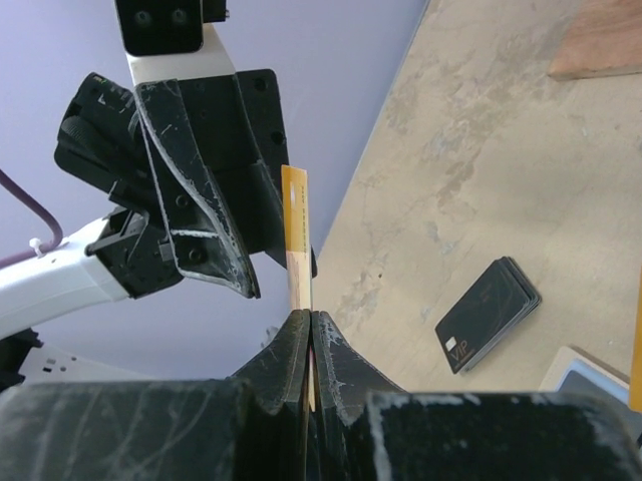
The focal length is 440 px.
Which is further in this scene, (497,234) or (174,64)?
(497,234)

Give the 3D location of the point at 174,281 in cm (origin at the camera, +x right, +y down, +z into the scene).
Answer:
(-11.8, 3.3, 34.9)

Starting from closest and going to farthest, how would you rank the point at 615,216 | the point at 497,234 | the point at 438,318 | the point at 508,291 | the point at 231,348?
the point at 615,216 < the point at 508,291 < the point at 497,234 < the point at 438,318 < the point at 231,348

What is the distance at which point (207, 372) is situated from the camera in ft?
2.704

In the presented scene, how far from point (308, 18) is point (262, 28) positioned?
0.269ft

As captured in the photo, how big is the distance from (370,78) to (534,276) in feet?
1.848

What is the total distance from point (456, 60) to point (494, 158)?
0.198m

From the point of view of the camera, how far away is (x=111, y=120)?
287 millimetres

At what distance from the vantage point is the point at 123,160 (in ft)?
0.985

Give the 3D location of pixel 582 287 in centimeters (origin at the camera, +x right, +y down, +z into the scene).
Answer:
(17.9, 3.2, 29.6)

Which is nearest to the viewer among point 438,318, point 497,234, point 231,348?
point 497,234

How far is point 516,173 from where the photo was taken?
391mm

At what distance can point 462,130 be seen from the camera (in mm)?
493

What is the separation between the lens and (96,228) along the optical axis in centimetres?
36.0

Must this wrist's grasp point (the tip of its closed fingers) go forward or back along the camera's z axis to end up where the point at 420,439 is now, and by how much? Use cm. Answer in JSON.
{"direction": "back", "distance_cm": 11.7}

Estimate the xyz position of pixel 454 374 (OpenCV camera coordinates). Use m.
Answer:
(0.111, 0.111, 0.360)

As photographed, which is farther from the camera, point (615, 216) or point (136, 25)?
point (615, 216)

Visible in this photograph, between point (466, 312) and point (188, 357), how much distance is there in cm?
59.3

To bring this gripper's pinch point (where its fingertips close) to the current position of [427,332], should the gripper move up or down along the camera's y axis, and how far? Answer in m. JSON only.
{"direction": "down", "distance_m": 0.062}

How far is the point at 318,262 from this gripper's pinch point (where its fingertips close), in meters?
0.608

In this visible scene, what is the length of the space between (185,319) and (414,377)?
0.498m

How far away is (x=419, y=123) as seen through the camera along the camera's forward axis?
59.0 centimetres

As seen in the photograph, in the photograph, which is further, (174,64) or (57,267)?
(57,267)

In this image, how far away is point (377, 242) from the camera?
587 mm

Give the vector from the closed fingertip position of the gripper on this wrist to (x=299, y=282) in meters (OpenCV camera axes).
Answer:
(-0.005, -0.014, 0.003)

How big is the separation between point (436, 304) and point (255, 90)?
0.288 m

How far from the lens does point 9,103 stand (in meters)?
0.636
